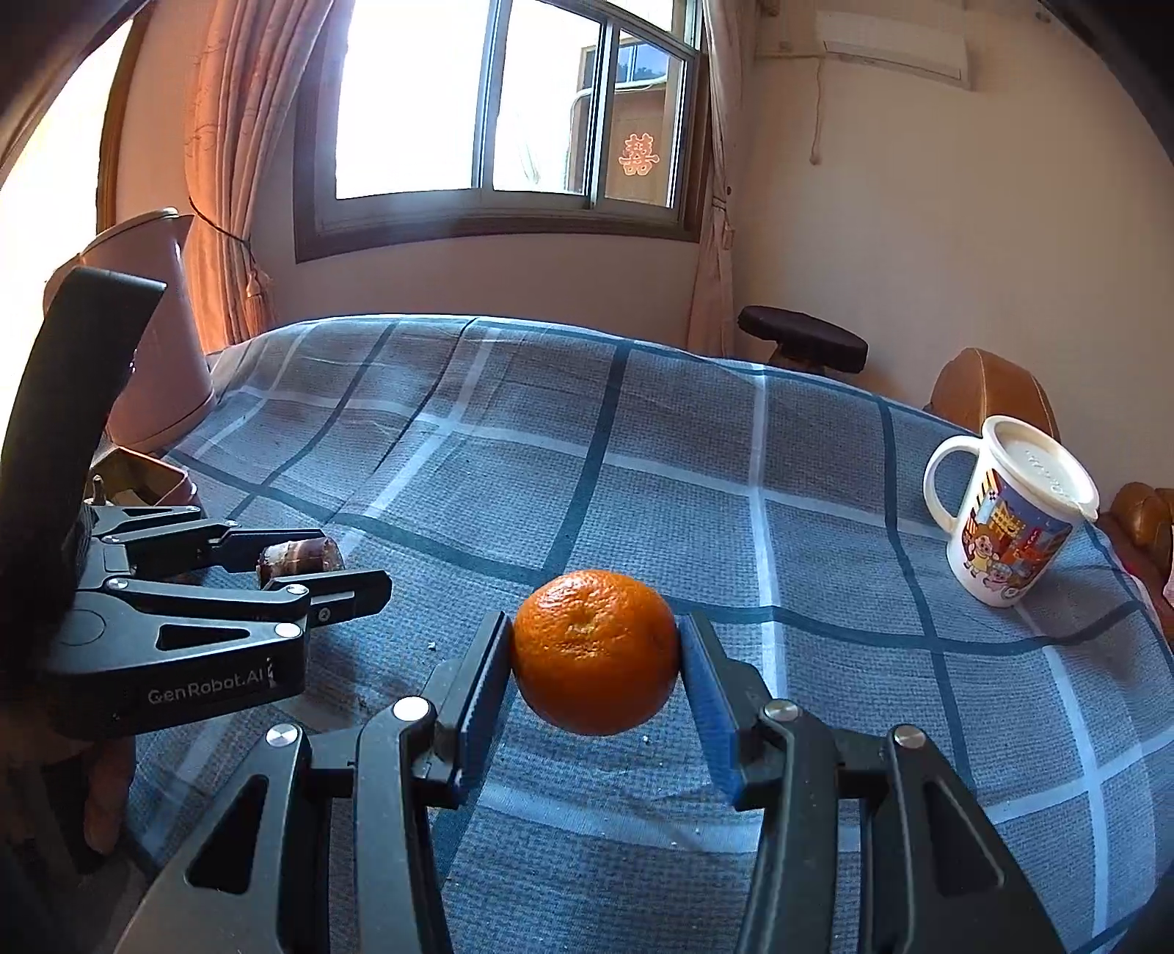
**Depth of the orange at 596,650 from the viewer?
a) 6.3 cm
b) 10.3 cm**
b

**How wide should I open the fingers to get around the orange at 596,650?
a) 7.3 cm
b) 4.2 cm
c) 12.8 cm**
b

